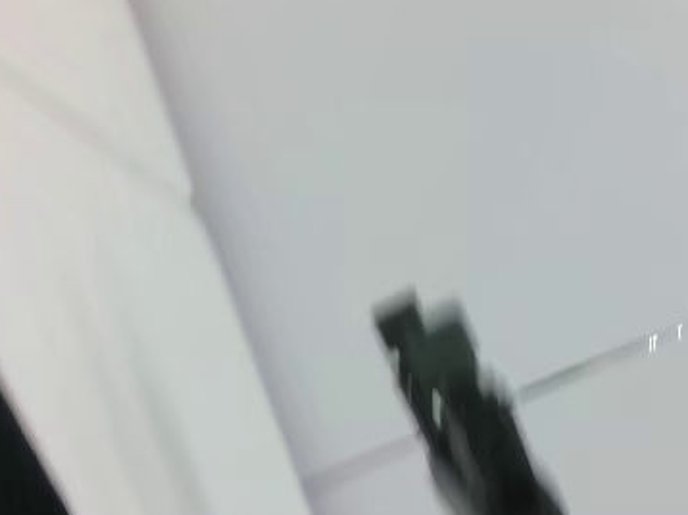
Operator: depth check: the point at x=102, y=423 vs the point at x=539, y=206, which is farther
(A) the point at x=102, y=423
(B) the point at x=539, y=206
Robot: (B) the point at x=539, y=206
Operator: depth check: the point at x=354, y=171 vs the point at x=45, y=133, which is farther
(A) the point at x=45, y=133
(B) the point at x=354, y=171
Robot: (B) the point at x=354, y=171
Operator: camera to the point at x=325, y=471 distance pls
(A) 615.6 centimeters
(B) 149.8 centimeters
(C) 73.9 centimeters
(D) 303.7 centimeters
Robot: (C) 73.9 centimeters
Operator: How far off is the point at x=354, y=171 from the point at x=325, y=471?
(A) 10.3 centimeters
(B) 19.6 centimeters
Robot: (B) 19.6 centimeters
Operator: What distance is the point at x=210, y=25 from the camera at?
(A) 46.8 centimeters
(B) 81.7 centimeters
Robot: (B) 81.7 centimeters
Operator: Depth estimate for the point at x=537, y=448, please.
(A) 153.7 centimeters
(B) 32.8 centimeters
(C) 332.6 centimeters
(D) 71.1 centimeters
Robot: (D) 71.1 centimeters
